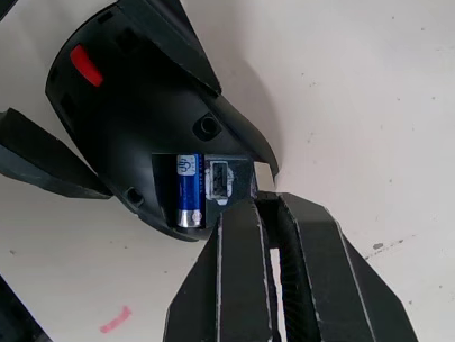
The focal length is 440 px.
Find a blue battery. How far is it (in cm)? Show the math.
Location: (190, 169)
Edge pixels: (189, 154), (191, 227)
Apparent span = √((191 − 189)² + (227 − 154)²) = 73 px
Actual span ≈ 2.9 cm
Depth = focal length × actual span ÷ apparent span = 440 × 2.9 ÷ 73 = 17.5 cm
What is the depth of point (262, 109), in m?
0.184
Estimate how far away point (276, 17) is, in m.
0.175
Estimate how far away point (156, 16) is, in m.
0.146
